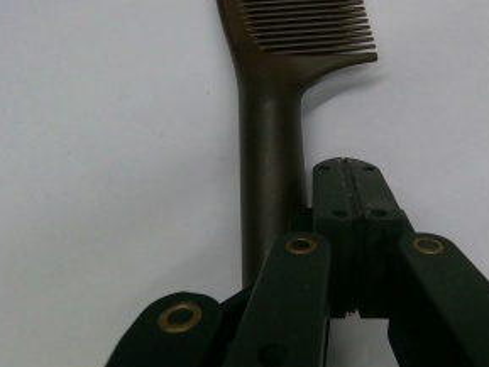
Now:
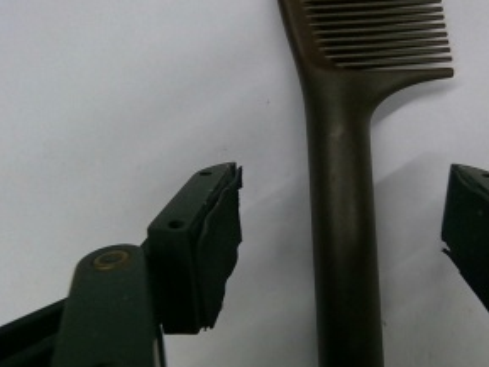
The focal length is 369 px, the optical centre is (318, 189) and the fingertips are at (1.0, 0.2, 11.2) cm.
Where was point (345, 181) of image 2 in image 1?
[274, 148]
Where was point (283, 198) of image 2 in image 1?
[216, 182]
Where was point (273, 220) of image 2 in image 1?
[205, 204]
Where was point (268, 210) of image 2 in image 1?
[201, 194]
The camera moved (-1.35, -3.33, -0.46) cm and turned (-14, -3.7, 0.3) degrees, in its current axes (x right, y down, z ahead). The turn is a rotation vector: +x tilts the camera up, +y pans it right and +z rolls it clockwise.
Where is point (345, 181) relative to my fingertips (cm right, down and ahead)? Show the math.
Match in image 1: (274, 148)
Lens distortion: small
Without the rotation = (274, 148) rotated by (14, 3.7, -0.3) degrees = (296, 53)
Shift in y = 53 - 181 = -128 px
Pixels from centre = 53 - 189 = -136 px
Depth = (focal length · move down - pixels from centre · move ahead) / shift = (369 · (-3.33) - (-136) · (-0.46)) / (-128) = (-1228.77 - 62.56) / (-128) = -1291.33 / (-128) = 10.1 cm
Right of the camera = (x - centre x) · depth / focal length = (345 - 318) · 10.1 / 369 = 0.7 cm
Down from the camera = (y - centre y) · depth / focal length = (181 - 189) · 10.1 / 369 = -0.2 cm
Offset = (right, down, depth) - fingertips = (0.7, -0.2, 10.1) - (1.0, 0.2, 11.2) = (-0.3, -0.4, -1.1) cm
Would closing now pinch that exact spot? yes
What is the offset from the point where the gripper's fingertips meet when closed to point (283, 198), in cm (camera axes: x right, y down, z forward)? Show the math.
Match in image 1: (216, 182)
Lens distortion: small
Without the rotation = (216, 182) rotated by (14, 3.7, -0.3) degrees = (238, 91)
Shift in y = 91 - 198 = -107 px
Pixels from centre = 91 - 189 = -98 px
Depth = (focal length · move down - pixels from centre · move ahead) / shift = (369 · (-3.33) - (-98) · (-0.46)) / (-107) = (-1228.77 - 45.08) / (-107) = -1273.85 / (-107) = 11.9 cm
Right of the camera = (x - centre x) · depth / focal length = (283 - 318) · 11.9 / 369 = -1.1 cm
Down from the camera = (y - centre y) · depth / focal length = (198 - 189) · 11.9 / 369 = 0.3 cm
Offset = (right, down, depth) - fingertips = (-1.1, 0.3, 11.9) - (1.0, 0.2, 11.2) = (-2.1, 0.1, 0.7) cm
Would closing now pinch that exact spot? maybe
